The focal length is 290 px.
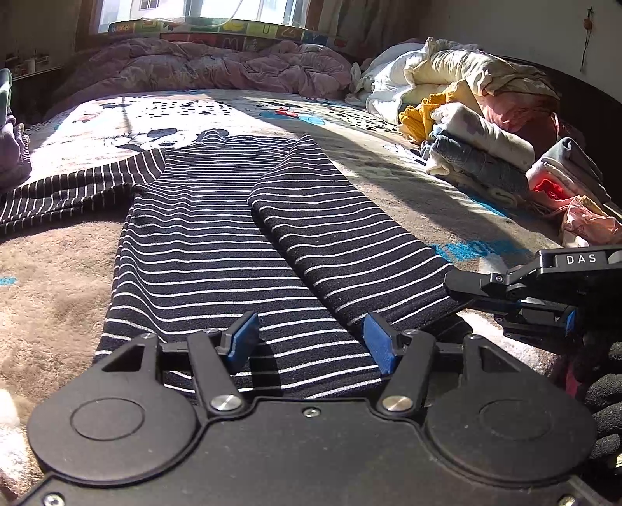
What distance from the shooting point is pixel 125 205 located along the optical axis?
242 mm

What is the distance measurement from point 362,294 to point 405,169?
1.382 ft

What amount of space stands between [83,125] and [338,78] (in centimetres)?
126.1

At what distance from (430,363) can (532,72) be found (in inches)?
48.38

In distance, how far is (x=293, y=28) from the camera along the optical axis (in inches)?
56.29

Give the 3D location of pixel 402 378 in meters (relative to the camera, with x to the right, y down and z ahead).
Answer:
(0.024, 0.034, 0.069)

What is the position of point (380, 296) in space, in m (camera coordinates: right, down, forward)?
(0.045, 0.030, 0.187)

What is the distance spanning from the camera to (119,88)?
976 mm

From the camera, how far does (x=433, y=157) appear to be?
54.7 cm

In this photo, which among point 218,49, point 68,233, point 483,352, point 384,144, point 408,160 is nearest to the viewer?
point 483,352

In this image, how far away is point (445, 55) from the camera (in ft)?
2.630

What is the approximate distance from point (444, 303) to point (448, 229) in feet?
0.661

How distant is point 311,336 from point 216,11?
1898mm

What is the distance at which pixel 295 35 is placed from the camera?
1463 millimetres

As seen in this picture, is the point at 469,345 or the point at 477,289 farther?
the point at 477,289

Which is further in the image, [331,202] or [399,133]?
[399,133]

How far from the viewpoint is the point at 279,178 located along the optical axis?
0.977 feet

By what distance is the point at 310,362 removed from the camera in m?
0.146

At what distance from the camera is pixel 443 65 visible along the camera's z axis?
2.667ft

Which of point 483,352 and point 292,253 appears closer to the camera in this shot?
point 483,352

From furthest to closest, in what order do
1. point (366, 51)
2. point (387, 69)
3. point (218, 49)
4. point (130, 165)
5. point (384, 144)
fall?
point (366, 51), point (218, 49), point (387, 69), point (384, 144), point (130, 165)

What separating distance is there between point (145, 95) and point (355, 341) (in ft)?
3.976

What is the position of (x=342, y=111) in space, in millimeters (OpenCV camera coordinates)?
(118, -544, 1049)
